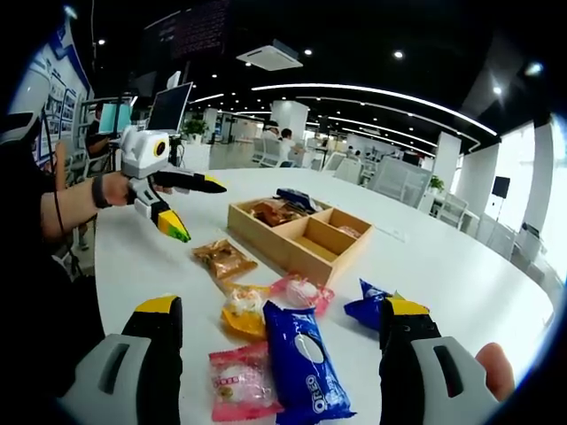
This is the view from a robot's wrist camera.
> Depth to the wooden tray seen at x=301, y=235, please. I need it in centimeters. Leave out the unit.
33.7
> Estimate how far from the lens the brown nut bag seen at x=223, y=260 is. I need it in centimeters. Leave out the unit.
22.7
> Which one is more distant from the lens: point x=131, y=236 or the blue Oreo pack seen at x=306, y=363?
point x=131, y=236
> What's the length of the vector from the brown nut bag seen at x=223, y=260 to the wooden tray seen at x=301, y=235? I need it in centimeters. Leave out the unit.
15.8
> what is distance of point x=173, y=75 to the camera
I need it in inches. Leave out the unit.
90.8
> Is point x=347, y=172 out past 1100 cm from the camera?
no
